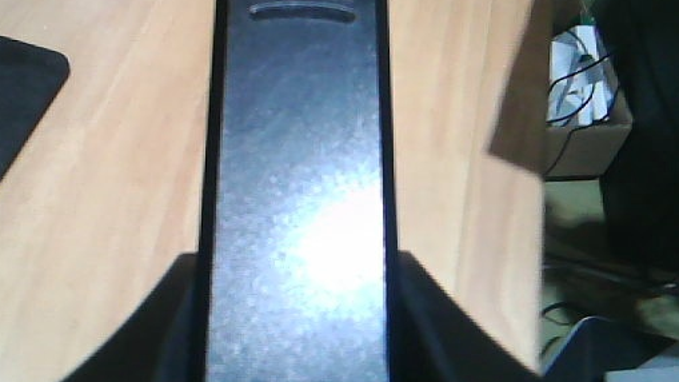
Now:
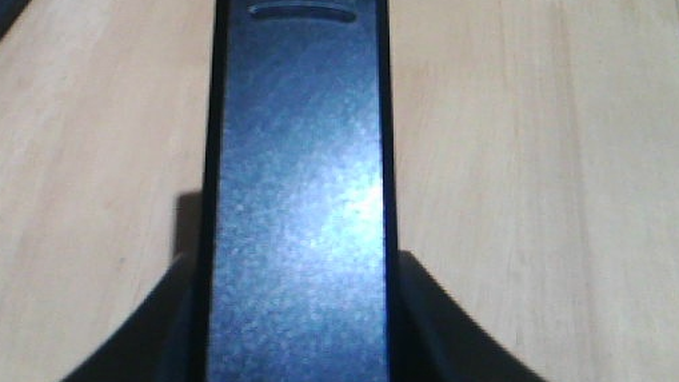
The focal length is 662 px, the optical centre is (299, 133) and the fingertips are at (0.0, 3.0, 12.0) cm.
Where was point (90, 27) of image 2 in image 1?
[69, 154]
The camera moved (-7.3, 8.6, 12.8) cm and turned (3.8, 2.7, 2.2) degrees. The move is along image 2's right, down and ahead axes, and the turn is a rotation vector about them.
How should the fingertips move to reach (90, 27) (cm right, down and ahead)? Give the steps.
Same point in image 1: (69, 154)
Lens distortion: small
Corrected for the turn = (69, 154) rotated by (-3.8, -2.7, -2.2) degrees = (34, 209)
Shift in y = 209 - 27 = 182 px
Pixels from centre = 209 - 133 = 76 px
Depth = (focal length · move down - pixels from centre · move ahead) / shift = (662 · 8.6 - 76 · 12.8) / 182 = (5693.2 - 972.8) / 182 = 4720.4 / 182 = 25.9 cm
Right of the camera = (x - centre x) · depth / focal length = (90 - 299) · 25.9 / 662 = -8.2 cm
Down from the camera = (y - centre y) · depth / focal length = (27 - 133) · 25.9 / 662 = -4.1 cm
Offset = (right, down, depth) - fingertips = (-8.2, -4.1, 25.9) - (0.0, 3.0, 12.0) = (-8.2, -7.1, 13.9) cm
Between the fingers? no
